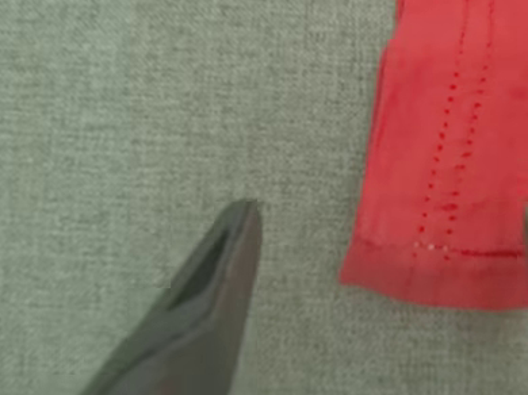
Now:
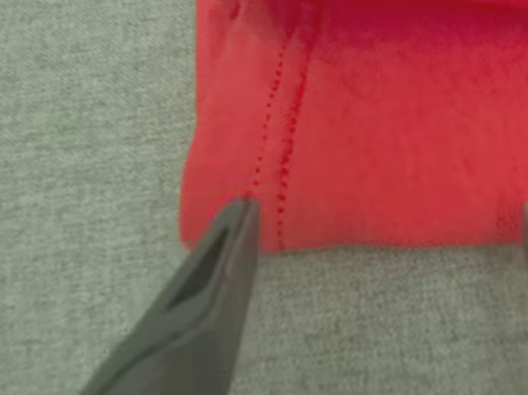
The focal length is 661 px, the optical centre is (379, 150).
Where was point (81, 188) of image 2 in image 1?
out of view
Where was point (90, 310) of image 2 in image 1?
out of view
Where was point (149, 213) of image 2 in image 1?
out of view
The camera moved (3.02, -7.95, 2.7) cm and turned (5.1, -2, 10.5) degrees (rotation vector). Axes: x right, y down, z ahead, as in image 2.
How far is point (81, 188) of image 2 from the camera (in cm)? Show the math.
In image 1: out of view, so can't triangulate
Estimated depth ≈ 13.0 cm
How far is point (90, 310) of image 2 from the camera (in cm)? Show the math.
In image 1: out of view, so can't triangulate
Estimated depth ≈ 12.0 cm
